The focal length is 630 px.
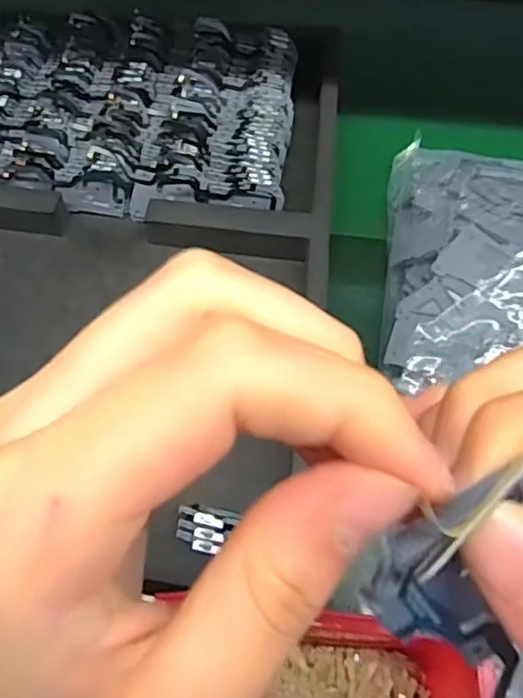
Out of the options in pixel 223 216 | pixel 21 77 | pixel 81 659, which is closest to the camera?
pixel 81 659

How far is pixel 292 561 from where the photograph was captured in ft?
0.32

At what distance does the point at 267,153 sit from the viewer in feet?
1.36

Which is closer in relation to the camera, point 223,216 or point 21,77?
point 223,216

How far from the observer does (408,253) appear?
0.41 meters

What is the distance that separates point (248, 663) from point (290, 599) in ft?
0.03

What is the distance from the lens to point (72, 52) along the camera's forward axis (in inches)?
18.00

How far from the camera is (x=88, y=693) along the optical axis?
0.09 meters

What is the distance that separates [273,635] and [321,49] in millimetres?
489

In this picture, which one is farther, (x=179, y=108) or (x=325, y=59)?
(x=325, y=59)

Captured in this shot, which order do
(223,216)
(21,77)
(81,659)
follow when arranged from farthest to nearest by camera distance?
(21,77) → (223,216) → (81,659)

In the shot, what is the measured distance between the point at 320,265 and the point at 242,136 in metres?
0.12

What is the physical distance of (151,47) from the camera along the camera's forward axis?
46.6 cm

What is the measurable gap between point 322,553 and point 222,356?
34 mm

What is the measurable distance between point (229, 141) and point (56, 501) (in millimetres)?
382

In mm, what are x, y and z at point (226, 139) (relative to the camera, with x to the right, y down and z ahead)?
(-25, -148, 430)

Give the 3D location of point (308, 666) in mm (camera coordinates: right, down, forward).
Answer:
(19, 146, 321)

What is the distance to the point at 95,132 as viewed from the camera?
1.407ft

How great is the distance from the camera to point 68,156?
0.41 metres

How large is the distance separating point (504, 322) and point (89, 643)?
300mm

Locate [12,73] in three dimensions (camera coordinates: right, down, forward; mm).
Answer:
(-192, -213, 446)

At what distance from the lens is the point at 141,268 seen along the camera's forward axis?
0.41 metres

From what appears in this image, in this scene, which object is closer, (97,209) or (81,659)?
(81,659)
